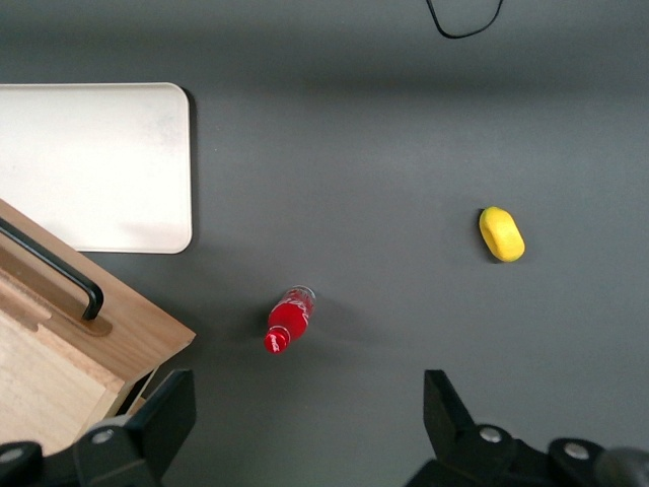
Query: If the camera wanted to lean toward the handle at pixel column 95, row 296, which way would it lean, right or left?
Result: left
Query: From the camera's view, which side of the red bottle at pixel column 289, row 317 should I push, left or right, to slide it away from the yellow lemon at pixel column 499, row 228?
Result: right
Query: If the gripper traveled in a straight line from the camera to each object, which trip would be longer, the yellow lemon at pixel column 499, row 228 or the handle at pixel column 95, row 296?
Result: the yellow lemon
Query: Sweeping the red bottle at pixel column 289, row 317 closer to the handle at pixel column 95, row 296: fingers go on which side of the red bottle at pixel column 289, row 317, left or right, in the camera view?
Result: right
